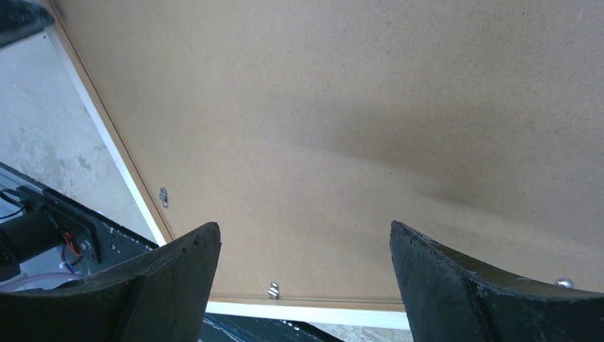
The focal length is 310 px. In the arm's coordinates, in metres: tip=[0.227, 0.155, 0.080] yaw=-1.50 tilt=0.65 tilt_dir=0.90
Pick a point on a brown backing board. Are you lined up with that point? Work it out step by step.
Brown backing board: at (321, 119)
Spot straight below the gripper: (353, 182)
Gap right in the image: about -0.023 m
Gap up in the image: about 0.040 m
Image right, in the arm's axes = (cos(yaw), sin(yaw)) = (cos(-1.50), sin(-1.50)) = (0.071, -0.997)
Image up, in the arm's axes = (-sin(yaw), cos(yaw)) = (0.997, 0.071)
Move = gap right * image right + gap up * image up = -0.023 * (0.071, -0.997) + 0.040 * (0.997, 0.071) = (0.038, 0.026) m
New position = tip + move = (0.227, 0.155) + (0.038, 0.026) = (0.265, 0.181) m
Length of the move = sqrt(0.038^2 + 0.026^2) = 0.046 m
Lined up (within 0.02 m)? 0.046 >= 0.02, so no
